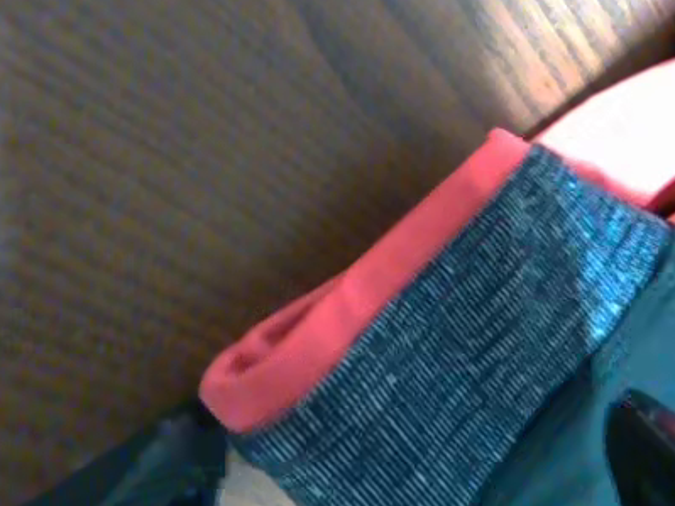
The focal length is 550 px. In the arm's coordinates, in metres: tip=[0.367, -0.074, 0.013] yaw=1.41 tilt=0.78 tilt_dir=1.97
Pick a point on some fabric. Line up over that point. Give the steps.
Fabric: at (378, 393)
Spot straight below the gripper: (413, 420)
Gap right in the picture ≈ -0.009 m
Gap up in the picture ≈ 0.008 m
Picture right, in the arm's axes = (cos(yaw), sin(yaw)) = (cos(1.41), sin(1.41)) = (0.160, 0.987)
Picture up, in the arm's axes = (-sin(yaw), cos(yaw)) = (-0.987, 0.160)
Move = gap right * picture right + gap up * picture up = -0.009 * (0.160, 0.987) + 0.008 * (-0.987, 0.160) = (-0.009, -0.008) m
Target = tip + move = (0.367, -0.074) + (-0.009, -0.008) = (0.358, -0.082) m
Distance to move = sqrt((-0.009)^2 + (-0.008)^2) = 0.012 m
Lined up before moving (within 0.02 m)? 0.012 < 0.02, so yes
